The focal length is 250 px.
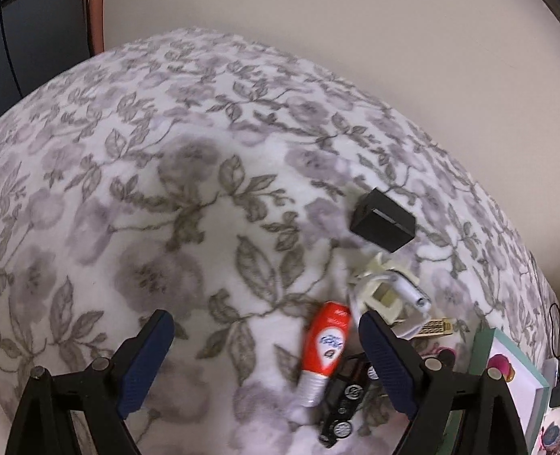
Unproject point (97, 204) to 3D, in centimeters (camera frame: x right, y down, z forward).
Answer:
(-16.4, -2.4, 18.0)

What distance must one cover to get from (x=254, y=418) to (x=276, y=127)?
0.958 feet

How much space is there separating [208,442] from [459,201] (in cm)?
41.9

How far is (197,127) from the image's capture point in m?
0.254

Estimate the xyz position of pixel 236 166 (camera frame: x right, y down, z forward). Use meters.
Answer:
(-0.042, -0.060, 0.233)

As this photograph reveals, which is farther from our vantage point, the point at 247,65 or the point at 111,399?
the point at 247,65

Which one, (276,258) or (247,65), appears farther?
(247,65)

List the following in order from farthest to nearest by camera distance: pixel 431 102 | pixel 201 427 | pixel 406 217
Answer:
pixel 431 102
pixel 406 217
pixel 201 427

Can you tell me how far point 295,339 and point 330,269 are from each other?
65 mm

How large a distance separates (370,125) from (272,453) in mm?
409

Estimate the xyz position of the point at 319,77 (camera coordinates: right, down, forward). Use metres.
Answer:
(0.079, -0.285, 0.403)

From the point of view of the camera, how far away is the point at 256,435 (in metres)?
0.122

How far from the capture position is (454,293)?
0.717 ft

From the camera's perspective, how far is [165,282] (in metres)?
0.164

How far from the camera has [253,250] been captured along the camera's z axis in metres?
0.193

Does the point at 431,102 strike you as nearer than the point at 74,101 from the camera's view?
No

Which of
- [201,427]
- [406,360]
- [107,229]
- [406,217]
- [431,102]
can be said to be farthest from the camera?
[431,102]

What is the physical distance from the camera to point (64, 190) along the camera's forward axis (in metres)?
0.178

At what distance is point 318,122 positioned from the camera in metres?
0.309

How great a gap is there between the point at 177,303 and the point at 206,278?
0.029 m

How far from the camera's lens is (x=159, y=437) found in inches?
4.12

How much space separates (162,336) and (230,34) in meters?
0.663

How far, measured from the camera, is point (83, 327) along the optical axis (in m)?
0.128
